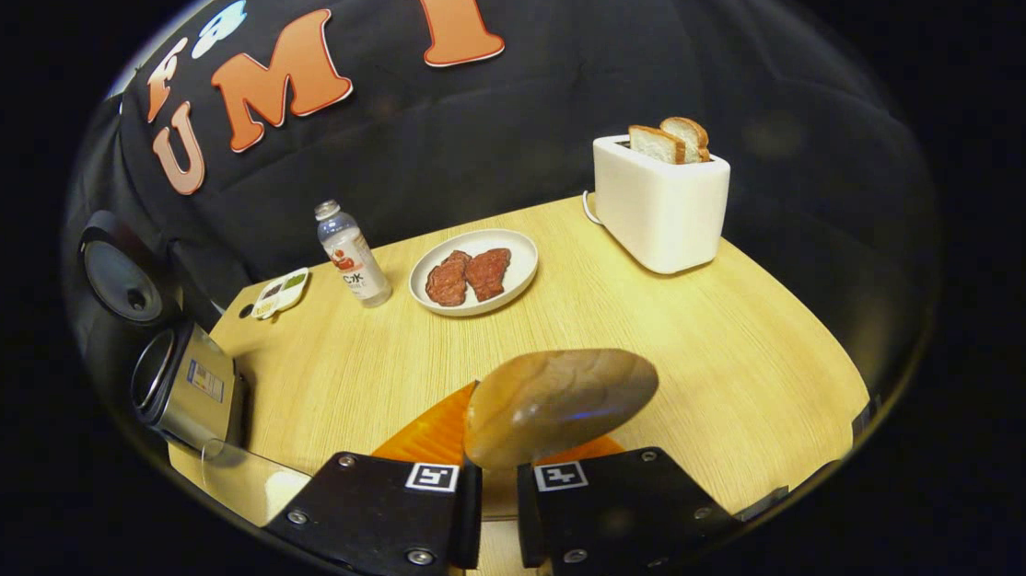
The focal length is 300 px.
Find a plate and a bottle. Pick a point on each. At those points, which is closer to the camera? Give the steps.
Plate: at (488, 238), depth ≈ 50.2 cm
Bottle: at (345, 246), depth ≈ 38.6 cm
Comparison: 38.6 < 50.2
Answer: bottle
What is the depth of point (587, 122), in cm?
53.8
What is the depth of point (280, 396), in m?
0.296
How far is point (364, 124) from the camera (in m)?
0.500
